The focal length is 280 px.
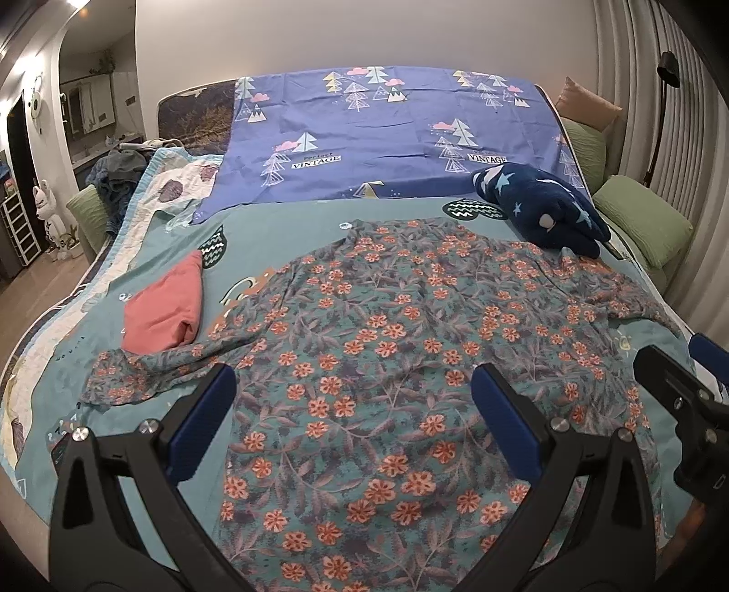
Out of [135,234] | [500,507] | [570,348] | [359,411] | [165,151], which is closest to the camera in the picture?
[500,507]

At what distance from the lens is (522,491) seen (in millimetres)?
134

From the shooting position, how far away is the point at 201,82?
3.334 ft

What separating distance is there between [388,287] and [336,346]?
10.4 centimetres

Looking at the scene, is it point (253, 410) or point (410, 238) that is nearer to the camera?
point (253, 410)

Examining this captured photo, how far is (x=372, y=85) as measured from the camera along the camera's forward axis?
966 millimetres

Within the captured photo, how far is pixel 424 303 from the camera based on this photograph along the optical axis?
307 mm

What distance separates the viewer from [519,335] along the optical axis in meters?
0.257

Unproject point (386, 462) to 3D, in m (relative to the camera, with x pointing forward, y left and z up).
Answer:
(0.169, -0.024, -0.124)

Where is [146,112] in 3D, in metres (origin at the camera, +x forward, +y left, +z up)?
(1.084, 1.227, 1.044)

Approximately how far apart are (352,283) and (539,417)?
11.26 inches

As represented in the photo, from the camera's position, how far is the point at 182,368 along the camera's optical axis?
30.7cm

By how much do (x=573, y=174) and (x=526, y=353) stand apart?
43.72 inches

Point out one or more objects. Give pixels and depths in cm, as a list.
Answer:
- purple sheet (387,136): 87.6 cm
- floral shirt (410,345): 25.9 cm

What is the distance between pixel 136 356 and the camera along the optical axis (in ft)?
1.056

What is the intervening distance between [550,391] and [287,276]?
328mm

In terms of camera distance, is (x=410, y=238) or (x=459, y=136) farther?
(x=459, y=136)

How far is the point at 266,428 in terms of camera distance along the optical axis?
0.201 metres
